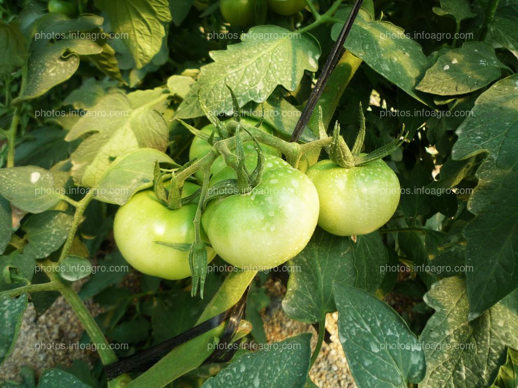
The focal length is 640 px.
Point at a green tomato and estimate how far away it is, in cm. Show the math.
Position in the image: (263, 217)
Endpoints: (216, 251), (311, 183)
Size in the image = √((311 - 216)² + (251 - 183)²) = 117 px
Real size ≈ 6.4 cm
Depth = focal length · real size / size in the image = 640 · 6.4 / 117 = 35.0 cm
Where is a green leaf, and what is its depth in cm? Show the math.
Position in the image: (252, 69)
Endpoints: (176, 113), (315, 39)
Size in the image = √((315 - 176)² + (113 - 39)²) = 157 px
Real size ≈ 11.0 cm
Depth = focal length · real size / size in the image = 640 · 11.0 / 157 = 44.8 cm
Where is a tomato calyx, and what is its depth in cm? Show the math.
Position in the image: (355, 155)
Endpoints: (320, 138), (398, 147)
Size in the image = √((398 - 320)² + (147 - 138)²) = 79 px
Real size ≈ 4.7 cm
Depth = focal length · real size / size in the image = 640 · 4.7 / 79 = 38.1 cm
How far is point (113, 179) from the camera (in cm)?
41.7
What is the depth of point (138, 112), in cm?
48.7
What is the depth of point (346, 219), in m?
0.386
